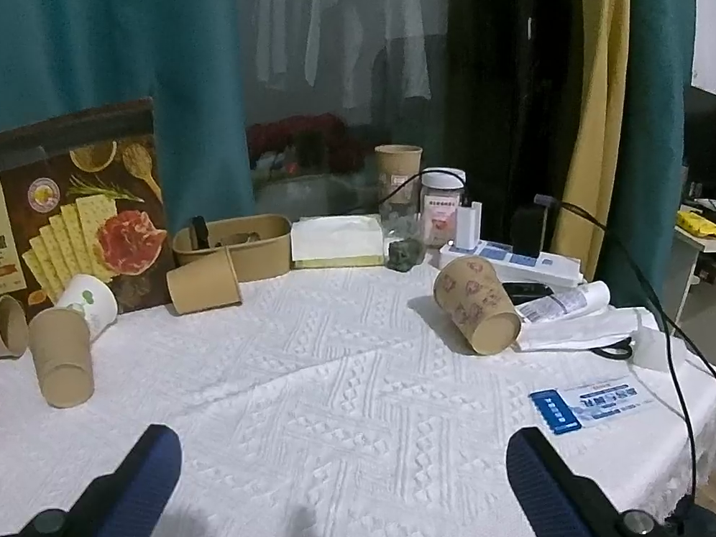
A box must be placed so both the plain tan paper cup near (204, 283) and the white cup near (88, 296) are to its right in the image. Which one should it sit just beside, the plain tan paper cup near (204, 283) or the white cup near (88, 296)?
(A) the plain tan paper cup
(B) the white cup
(B)
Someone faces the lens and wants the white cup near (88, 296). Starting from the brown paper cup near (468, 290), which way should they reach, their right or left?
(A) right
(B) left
(A)
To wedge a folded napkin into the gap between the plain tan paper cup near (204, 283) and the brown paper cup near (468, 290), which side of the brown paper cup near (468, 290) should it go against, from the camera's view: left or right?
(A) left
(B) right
(A)
